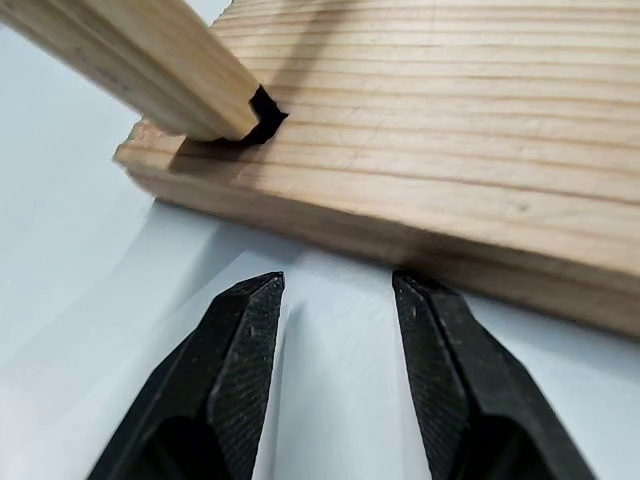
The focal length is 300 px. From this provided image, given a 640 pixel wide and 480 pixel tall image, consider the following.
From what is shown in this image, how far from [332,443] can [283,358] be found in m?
0.029

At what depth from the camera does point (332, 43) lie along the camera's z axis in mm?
124

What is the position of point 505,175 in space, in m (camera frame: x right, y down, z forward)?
(0.045, -0.021, 0.077)

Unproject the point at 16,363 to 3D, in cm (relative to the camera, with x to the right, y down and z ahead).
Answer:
(-13.4, 4.5, 12.8)

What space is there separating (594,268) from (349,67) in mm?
102

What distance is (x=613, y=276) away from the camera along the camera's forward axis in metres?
0.064

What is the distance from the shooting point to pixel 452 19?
109 mm

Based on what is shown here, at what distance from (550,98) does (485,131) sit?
2.0 cm

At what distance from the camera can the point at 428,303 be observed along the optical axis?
7.0 centimetres

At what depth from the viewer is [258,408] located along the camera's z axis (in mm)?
73

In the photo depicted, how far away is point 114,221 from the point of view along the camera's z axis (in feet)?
0.501

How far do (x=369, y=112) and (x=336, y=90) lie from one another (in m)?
0.019

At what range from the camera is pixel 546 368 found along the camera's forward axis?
0.265ft

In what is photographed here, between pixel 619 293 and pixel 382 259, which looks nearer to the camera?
pixel 619 293

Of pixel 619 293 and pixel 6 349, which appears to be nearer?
pixel 619 293

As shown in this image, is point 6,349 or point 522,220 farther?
point 6,349

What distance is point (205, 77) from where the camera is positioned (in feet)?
0.283

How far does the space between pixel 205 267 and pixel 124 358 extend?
1.75 inches

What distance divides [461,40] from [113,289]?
16.7cm

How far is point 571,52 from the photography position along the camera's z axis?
0.090 meters

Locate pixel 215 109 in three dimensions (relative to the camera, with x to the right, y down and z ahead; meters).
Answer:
(-0.034, -0.045, 0.091)
